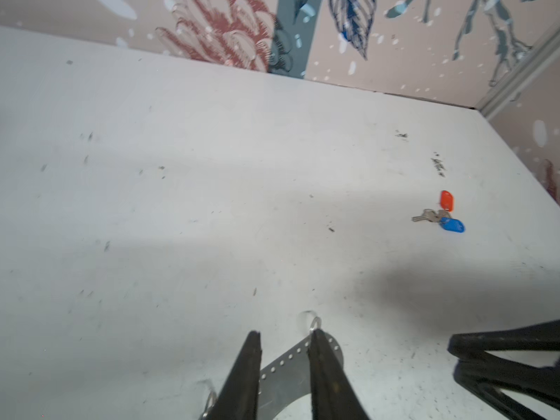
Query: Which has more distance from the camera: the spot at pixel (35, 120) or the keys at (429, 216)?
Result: the keys at (429, 216)
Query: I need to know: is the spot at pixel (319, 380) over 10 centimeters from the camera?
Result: no
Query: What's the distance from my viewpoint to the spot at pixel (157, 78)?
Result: 40.3 centimeters
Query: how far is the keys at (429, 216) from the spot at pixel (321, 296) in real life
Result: 24.3 centimeters
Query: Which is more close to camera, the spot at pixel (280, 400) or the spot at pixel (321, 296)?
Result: the spot at pixel (280, 400)
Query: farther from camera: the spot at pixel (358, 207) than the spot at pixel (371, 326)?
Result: yes
